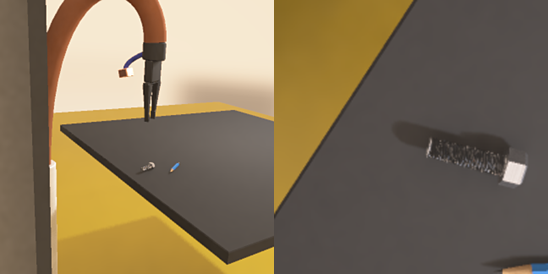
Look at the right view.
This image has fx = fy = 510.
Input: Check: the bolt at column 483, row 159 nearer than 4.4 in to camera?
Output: No.
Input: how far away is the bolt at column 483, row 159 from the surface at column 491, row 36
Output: 2.6 in.
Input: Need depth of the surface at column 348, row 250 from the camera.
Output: 11.8 in.
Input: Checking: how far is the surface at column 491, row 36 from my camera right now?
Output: 10.6 in.
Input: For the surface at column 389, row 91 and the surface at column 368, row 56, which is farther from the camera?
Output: The surface at column 368, row 56.
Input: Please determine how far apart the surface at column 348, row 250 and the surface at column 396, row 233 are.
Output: 1.2 in.
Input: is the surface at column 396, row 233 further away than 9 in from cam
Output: Yes.
